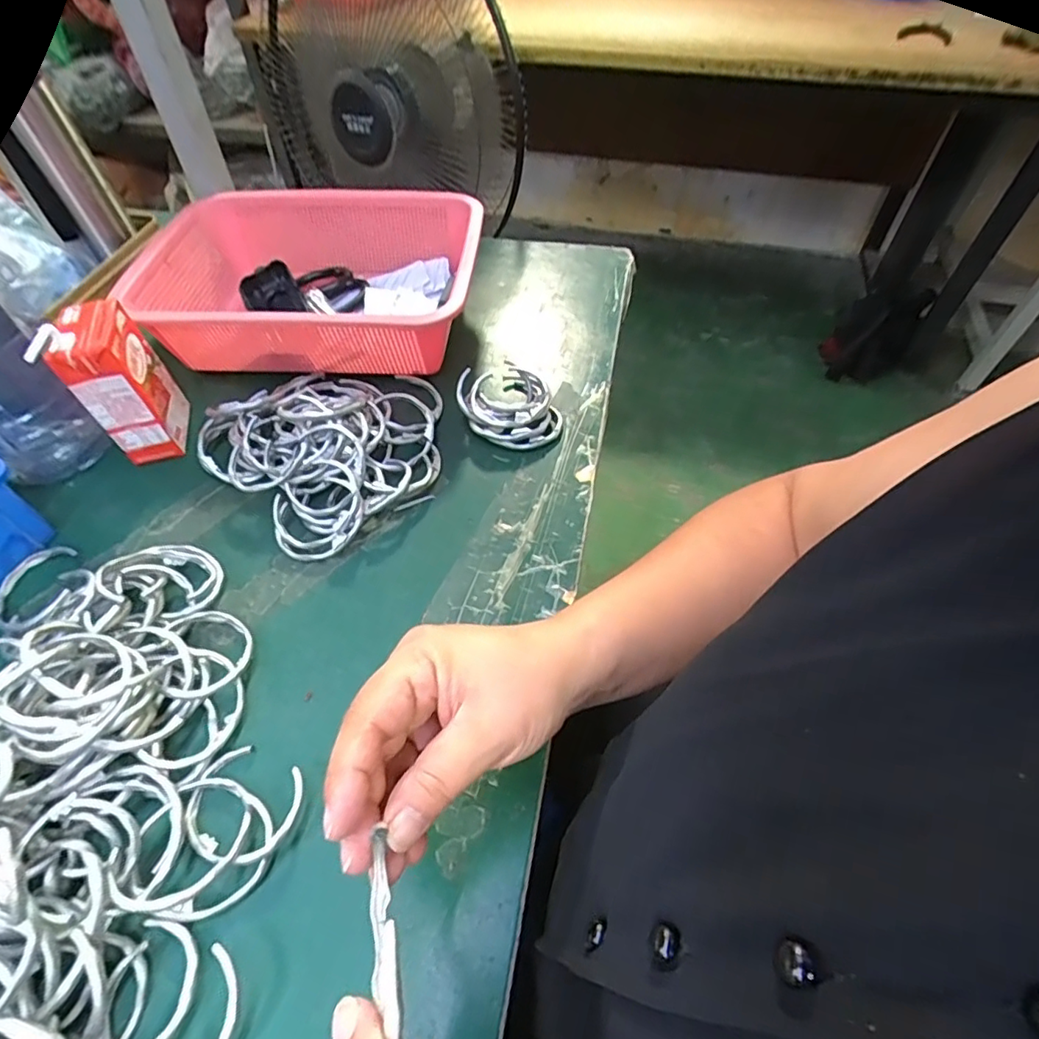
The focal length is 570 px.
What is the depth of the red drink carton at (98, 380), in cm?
44.4
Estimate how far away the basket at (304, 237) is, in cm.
53.2
